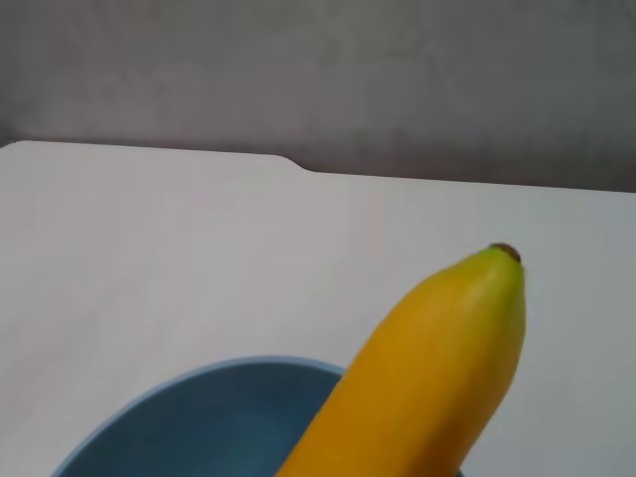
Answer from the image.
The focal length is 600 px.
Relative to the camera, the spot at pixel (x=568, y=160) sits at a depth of 48.4 centimetres.
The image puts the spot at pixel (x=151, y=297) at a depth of 47.5 centimetres.
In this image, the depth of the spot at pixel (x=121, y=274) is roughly 50.5 centimetres.
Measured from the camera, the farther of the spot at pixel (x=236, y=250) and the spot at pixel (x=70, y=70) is the spot at pixel (x=70, y=70).
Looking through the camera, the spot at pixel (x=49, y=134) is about 74.8 centimetres away.
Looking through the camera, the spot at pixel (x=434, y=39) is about 46.3 centimetres away.
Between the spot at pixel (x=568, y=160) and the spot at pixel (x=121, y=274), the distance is 37.6 centimetres.
